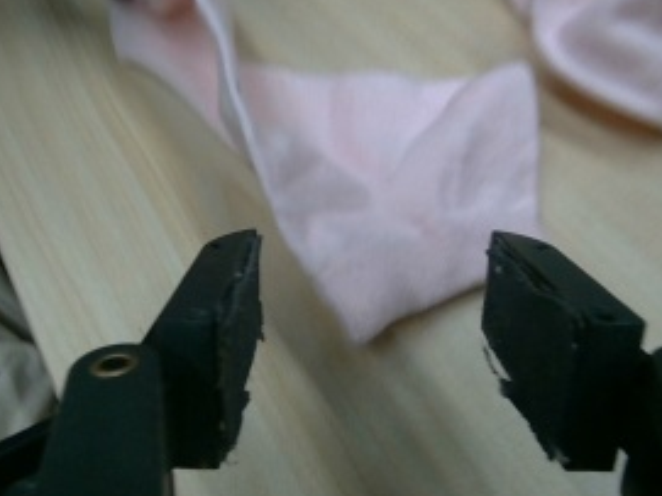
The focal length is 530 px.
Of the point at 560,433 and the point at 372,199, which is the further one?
the point at 372,199

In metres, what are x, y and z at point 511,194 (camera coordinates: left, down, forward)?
(-0.050, -0.015, 0.147)

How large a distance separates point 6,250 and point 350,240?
0.100 metres

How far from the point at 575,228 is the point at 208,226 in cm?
10.3

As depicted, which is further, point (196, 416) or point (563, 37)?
point (563, 37)

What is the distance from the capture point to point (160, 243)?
15.0cm

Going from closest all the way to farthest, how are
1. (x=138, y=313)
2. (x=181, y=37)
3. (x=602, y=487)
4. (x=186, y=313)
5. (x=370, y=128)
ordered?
(x=186, y=313) → (x=602, y=487) → (x=138, y=313) → (x=370, y=128) → (x=181, y=37)

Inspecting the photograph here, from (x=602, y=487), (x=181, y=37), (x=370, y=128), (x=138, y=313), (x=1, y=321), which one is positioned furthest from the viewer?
(x=1, y=321)

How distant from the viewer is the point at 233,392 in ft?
0.253

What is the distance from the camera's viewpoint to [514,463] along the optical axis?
0.120 m

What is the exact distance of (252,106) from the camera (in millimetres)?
167

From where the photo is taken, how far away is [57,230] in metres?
0.154

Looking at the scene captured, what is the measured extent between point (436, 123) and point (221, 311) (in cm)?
10.8

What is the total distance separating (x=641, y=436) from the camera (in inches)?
2.66

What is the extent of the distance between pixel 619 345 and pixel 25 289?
14.4 cm

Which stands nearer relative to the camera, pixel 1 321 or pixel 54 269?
pixel 54 269

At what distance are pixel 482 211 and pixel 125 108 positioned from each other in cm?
11.9

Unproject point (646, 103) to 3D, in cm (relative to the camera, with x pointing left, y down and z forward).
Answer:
(-8.7, -4.0, 14.5)

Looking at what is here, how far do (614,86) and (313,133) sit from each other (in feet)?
0.284

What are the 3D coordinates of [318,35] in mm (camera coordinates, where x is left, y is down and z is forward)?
(4, -76, 187)

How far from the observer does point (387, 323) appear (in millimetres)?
135

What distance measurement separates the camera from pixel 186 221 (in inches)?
6.02

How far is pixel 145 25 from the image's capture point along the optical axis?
0.617ft
